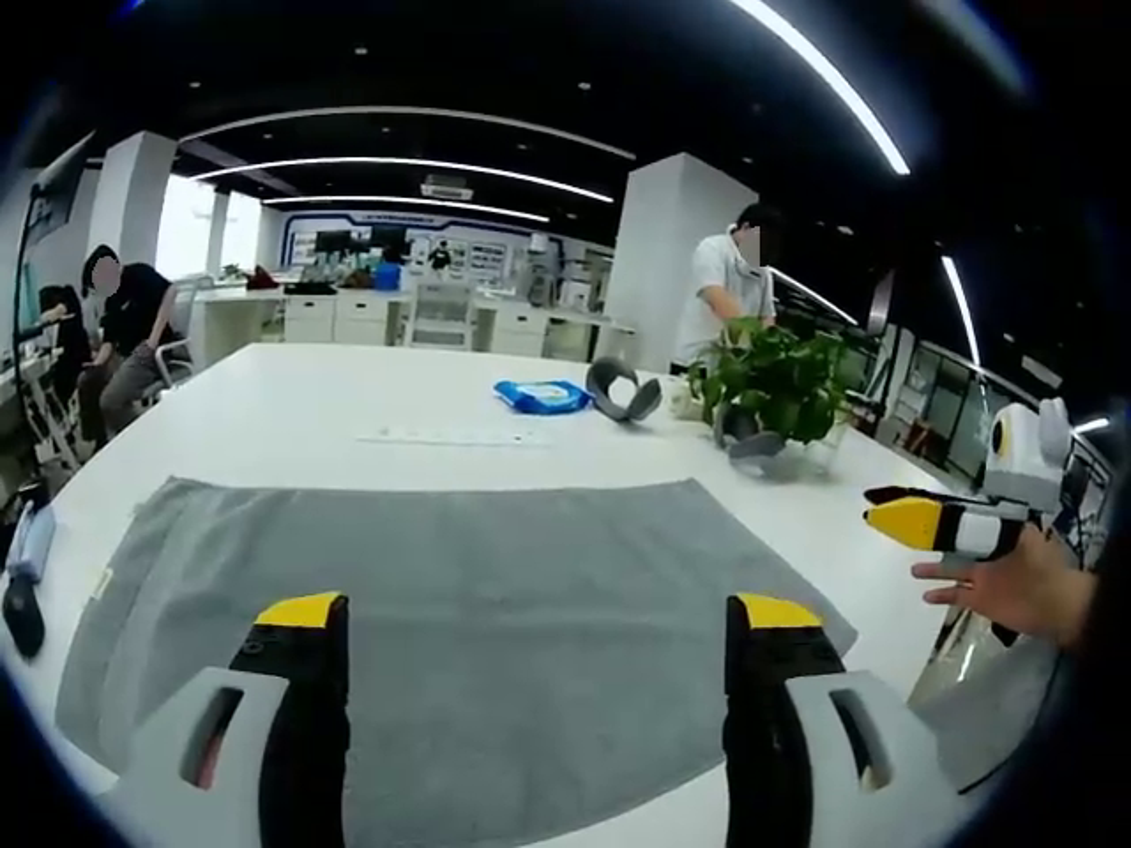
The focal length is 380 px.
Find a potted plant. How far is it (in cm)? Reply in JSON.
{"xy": [771, 380], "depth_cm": 63.6}
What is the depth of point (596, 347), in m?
3.888
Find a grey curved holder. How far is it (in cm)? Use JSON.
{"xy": [607, 370], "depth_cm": 79.4}
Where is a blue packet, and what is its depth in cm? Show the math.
Pixel: (555, 396)
Edge pixels: (499, 397), (589, 397)
Size in the image = 589 - 499 = 90 px
True size ~ 18.0 cm
Distance from the camera = focal length * true size / size in the image = 380 * 18.0 / 90 = 76.0 cm
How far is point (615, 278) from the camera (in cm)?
387.7
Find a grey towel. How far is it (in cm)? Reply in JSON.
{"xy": [536, 631], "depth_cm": 24.6}
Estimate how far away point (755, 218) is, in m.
1.291
